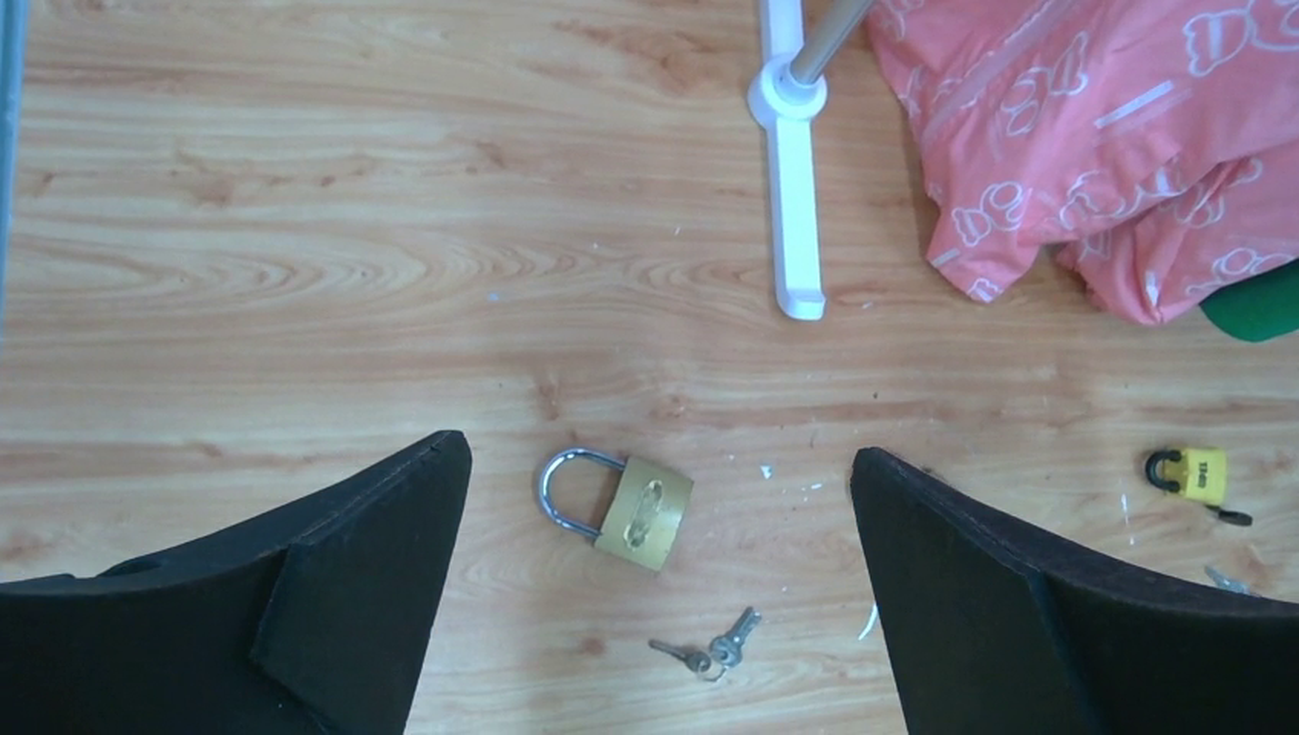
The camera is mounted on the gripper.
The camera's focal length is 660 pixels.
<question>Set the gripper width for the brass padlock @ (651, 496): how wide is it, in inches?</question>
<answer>Roughly 2.2 inches.</answer>
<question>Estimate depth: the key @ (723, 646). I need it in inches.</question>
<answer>Roughly 18.1 inches.</answer>
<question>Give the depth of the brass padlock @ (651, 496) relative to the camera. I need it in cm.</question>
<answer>Roughly 45.3 centimetres.</answer>
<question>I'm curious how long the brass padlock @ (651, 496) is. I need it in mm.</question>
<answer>Roughly 101 millimetres.</answer>
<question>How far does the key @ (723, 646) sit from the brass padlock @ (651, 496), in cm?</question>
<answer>Roughly 11.8 centimetres.</answer>
